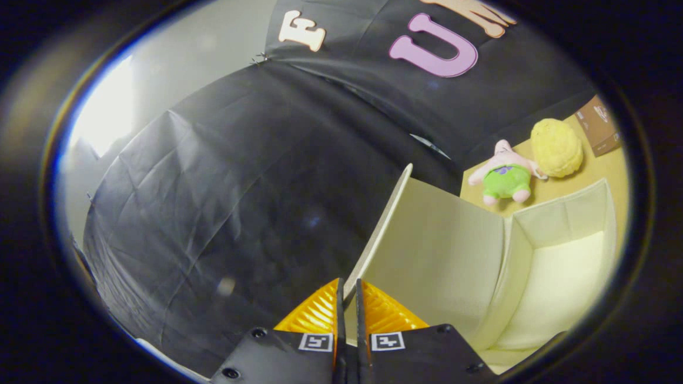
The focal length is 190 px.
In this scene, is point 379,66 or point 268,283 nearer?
point 268,283

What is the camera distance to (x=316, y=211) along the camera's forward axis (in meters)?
0.567

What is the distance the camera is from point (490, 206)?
42.8 cm

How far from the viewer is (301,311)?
0.090m

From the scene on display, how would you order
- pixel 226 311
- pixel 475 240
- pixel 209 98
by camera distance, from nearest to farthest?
pixel 475 240 < pixel 226 311 < pixel 209 98

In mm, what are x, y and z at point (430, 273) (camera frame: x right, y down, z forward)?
(89, 93, 163)

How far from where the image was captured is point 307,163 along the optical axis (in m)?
0.621

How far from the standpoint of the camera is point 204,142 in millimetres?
565

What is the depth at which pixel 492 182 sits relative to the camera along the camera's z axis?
0.386 metres

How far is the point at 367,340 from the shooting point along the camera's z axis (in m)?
0.061

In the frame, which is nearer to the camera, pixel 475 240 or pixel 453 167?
pixel 475 240

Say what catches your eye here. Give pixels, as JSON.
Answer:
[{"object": "yellow table", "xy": [609, 164]}, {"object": "brown cardboard box", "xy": [600, 124]}, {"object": "yellow fuzzy plush", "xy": [556, 147]}, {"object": "cream fabric storage box", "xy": [564, 220]}]

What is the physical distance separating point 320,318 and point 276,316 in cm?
49.3

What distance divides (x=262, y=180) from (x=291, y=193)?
4.12 inches

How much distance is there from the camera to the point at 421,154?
76.9 centimetres

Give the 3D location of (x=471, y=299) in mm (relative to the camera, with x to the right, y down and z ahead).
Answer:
(149, 140, 151)

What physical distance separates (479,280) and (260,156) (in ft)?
2.178

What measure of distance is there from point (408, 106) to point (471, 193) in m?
0.519
